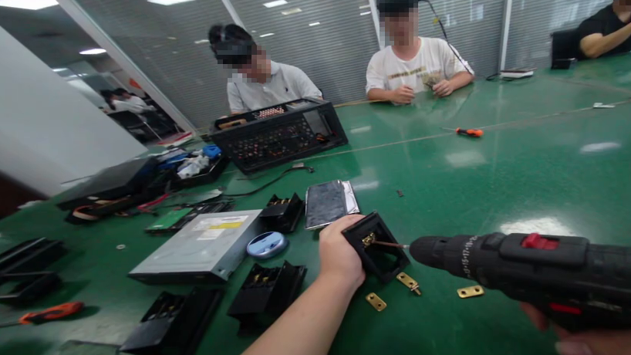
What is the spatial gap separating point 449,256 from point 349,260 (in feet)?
0.422

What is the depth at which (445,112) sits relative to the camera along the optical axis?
4.668 ft

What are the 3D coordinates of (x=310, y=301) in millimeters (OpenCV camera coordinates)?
(-6, 165, 238)

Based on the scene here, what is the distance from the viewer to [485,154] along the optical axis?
2593 mm

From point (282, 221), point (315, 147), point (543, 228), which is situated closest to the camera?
point (543, 228)

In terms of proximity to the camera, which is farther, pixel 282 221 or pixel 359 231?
pixel 282 221

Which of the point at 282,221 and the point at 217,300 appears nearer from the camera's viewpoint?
the point at 217,300

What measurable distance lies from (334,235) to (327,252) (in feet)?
0.090

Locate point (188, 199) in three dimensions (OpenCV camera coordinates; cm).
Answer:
(-33.4, 8.5, 78.9)

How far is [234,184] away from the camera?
817 millimetres

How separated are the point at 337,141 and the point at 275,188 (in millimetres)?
307

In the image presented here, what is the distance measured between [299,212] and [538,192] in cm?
44.7

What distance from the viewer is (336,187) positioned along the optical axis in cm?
52.0

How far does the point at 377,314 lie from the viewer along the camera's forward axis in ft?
0.826

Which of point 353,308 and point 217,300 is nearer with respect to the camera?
point 353,308

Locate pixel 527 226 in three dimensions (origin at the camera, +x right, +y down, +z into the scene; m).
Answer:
(0.303, 0.092, 0.276)

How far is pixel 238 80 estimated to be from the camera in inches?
61.54

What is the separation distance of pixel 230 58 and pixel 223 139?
0.882 m

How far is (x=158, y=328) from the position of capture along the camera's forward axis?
1.019 ft

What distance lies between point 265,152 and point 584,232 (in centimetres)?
79.3

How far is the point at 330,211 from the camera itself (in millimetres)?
447

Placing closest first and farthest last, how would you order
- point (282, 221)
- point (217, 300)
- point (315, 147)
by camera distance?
point (217, 300), point (282, 221), point (315, 147)

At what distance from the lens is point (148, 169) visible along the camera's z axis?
1084 millimetres
